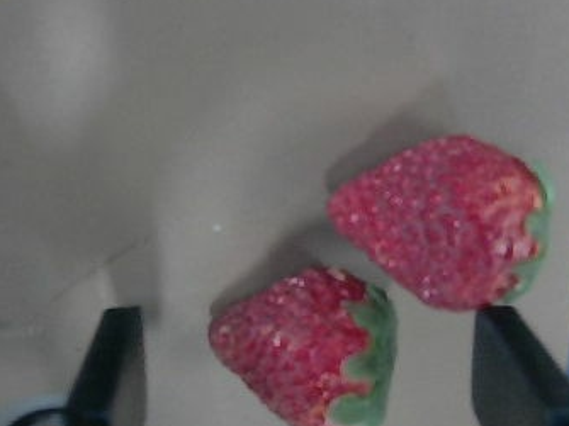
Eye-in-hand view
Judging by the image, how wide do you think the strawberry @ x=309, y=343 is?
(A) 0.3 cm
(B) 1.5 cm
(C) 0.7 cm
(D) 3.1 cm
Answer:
D
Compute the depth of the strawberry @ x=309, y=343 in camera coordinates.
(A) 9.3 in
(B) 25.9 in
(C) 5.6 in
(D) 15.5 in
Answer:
C
